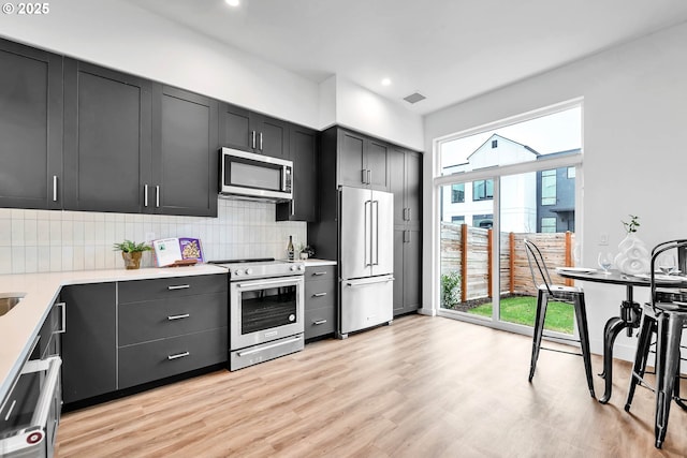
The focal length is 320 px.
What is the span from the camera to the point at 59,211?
2541 millimetres

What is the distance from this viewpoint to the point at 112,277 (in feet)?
7.31

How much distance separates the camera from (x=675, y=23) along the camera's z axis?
2.81m

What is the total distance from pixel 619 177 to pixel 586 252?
2.58 ft

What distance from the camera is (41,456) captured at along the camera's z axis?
848 mm

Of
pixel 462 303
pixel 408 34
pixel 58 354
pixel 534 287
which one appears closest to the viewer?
pixel 58 354

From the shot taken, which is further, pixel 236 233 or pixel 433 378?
pixel 236 233

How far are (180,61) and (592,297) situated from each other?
4545 mm

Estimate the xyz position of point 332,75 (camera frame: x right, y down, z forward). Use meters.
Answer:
(-0.13, -1.80, 3.79)

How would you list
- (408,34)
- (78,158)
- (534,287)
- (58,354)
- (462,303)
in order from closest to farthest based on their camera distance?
(58,354)
(78,158)
(408,34)
(534,287)
(462,303)

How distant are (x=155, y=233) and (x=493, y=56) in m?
3.78

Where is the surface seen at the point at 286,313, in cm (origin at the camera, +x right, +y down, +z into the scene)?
(-57, 84, 321)

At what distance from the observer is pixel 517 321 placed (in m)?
3.95

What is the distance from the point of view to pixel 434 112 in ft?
15.7

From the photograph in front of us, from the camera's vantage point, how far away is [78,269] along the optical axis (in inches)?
102

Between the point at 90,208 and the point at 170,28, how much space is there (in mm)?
1682

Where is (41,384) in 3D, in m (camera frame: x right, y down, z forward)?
(-1.02, 0.52, 1.09)

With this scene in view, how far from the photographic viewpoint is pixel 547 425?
201 centimetres

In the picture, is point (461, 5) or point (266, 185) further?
point (266, 185)

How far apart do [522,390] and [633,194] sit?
215 centimetres

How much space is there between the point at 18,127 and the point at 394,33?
3.01m

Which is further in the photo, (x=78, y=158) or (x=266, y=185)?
(x=266, y=185)

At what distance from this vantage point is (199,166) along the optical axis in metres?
3.00
